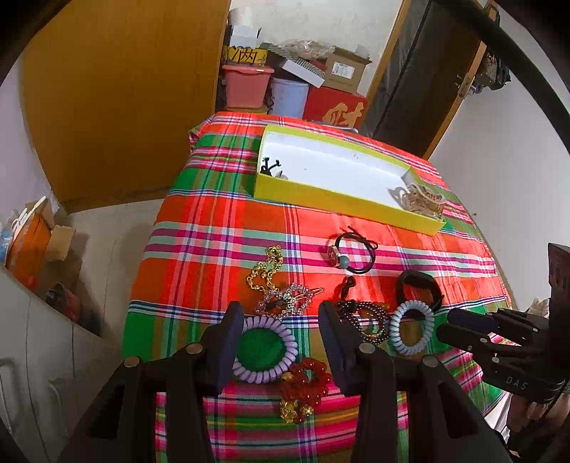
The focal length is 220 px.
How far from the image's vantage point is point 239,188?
0.25 m

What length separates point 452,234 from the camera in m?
0.30

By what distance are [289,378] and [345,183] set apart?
261mm

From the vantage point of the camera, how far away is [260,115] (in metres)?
0.40

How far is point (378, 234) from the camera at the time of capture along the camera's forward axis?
0.829ft

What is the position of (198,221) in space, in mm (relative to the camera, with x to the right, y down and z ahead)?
(-83, -27, 206)

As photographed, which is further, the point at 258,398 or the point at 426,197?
the point at 426,197

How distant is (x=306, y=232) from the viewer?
0.743ft

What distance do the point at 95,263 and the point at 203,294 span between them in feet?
2.60

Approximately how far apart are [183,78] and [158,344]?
2.330 feet

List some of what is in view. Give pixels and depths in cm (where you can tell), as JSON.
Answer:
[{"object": "wide wooden panel", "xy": [125, 99], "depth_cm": 43.6}, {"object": "cardboard box", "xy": [347, 69], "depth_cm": 83.3}, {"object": "dark door", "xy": [424, 81]}, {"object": "lilac coil tie", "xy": [265, 351]}, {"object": "pale bucket", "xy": [289, 97], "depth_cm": 85.5}, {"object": "red box", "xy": [336, 107], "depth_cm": 102.3}]

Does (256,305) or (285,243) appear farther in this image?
(285,243)

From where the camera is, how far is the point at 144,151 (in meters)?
0.63

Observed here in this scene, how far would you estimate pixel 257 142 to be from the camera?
0.32 m

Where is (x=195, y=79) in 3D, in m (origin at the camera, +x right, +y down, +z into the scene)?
(-0.267, -0.521, 0.483)

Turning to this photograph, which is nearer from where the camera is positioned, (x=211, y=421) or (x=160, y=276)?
(x=211, y=421)

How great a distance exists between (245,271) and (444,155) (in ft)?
7.28

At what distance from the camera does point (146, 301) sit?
0.488 ft
